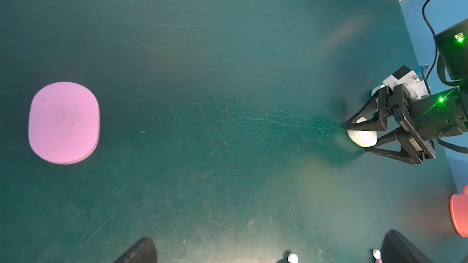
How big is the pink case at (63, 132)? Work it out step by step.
Physical span ~ 5.9 cm
Edges: (62, 164), (66, 81)
Span in pixels = sqrt((66 - 62)**2 + (164 - 81)**2) = 83 px
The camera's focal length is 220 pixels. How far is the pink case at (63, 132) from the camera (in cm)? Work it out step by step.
Distance from the camera = focal length * physical span / span in pixels = 220 * 5.9 / 83 = 15.6 cm
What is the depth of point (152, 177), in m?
0.21
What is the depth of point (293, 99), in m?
0.34
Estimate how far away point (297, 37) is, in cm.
37.5
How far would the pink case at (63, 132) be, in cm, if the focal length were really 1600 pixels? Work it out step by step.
Distance from the camera = focal length * physical span / span in pixels = 1600 * 5.9 / 83 = 113.7 cm
